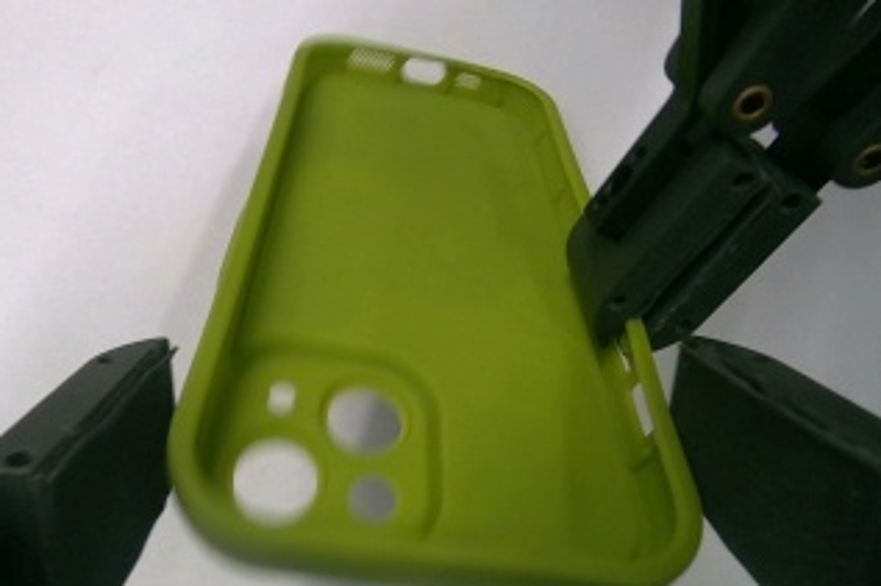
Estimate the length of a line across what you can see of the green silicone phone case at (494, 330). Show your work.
True size ≈ 6.8 cm
Opposite edges: (217, 287), (648, 355)
Size in the image = √((648 - 217)² + (355 - 287)²) = 436 px
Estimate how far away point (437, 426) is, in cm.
9.1
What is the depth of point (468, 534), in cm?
8.0
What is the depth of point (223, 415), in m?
0.09
